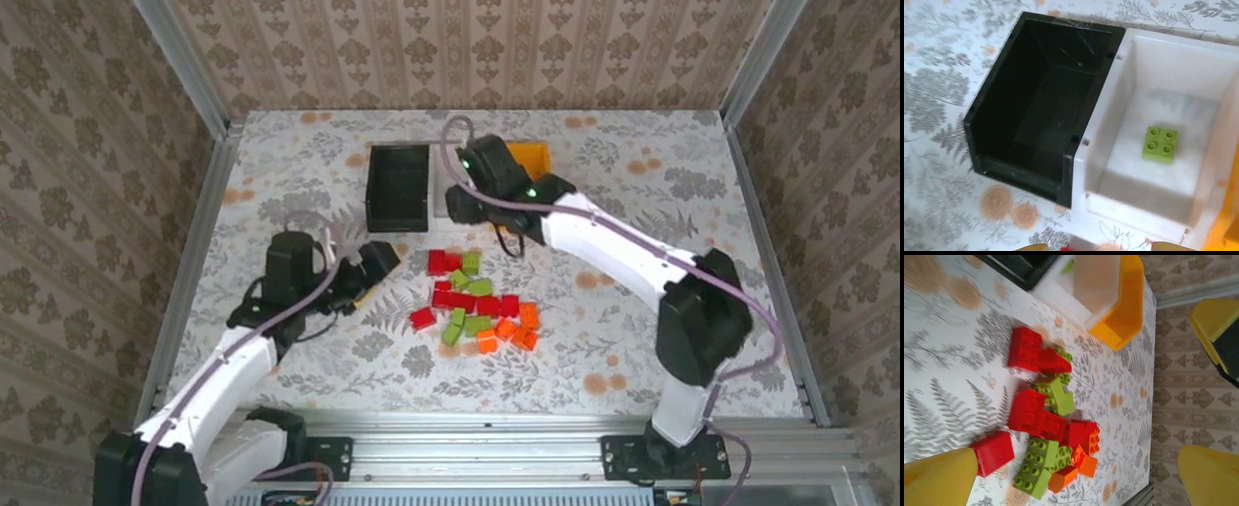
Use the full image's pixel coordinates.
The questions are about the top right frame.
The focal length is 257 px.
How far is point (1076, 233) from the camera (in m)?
0.273
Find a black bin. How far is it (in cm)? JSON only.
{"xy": [1043, 124], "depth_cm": 31.6}
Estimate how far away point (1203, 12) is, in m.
0.332
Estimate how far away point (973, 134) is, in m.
0.254
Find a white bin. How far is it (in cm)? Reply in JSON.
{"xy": [1105, 144], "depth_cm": 25.7}
